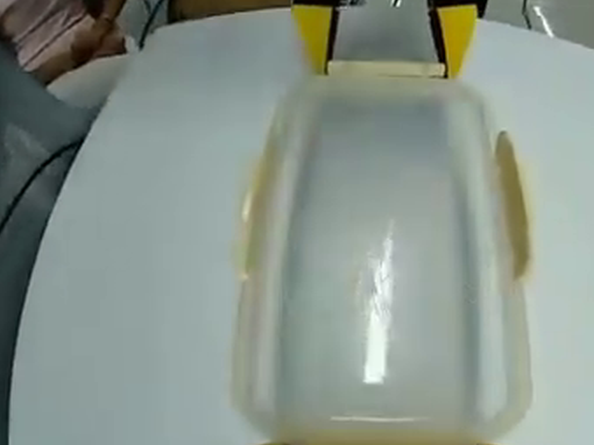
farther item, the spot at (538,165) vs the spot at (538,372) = spot at (538,165)
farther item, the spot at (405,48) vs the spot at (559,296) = spot at (405,48)
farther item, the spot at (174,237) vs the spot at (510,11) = spot at (510,11)
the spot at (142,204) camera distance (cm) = 26.0
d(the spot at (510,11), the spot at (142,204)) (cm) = 235.8
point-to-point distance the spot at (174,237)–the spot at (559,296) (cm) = 25.2
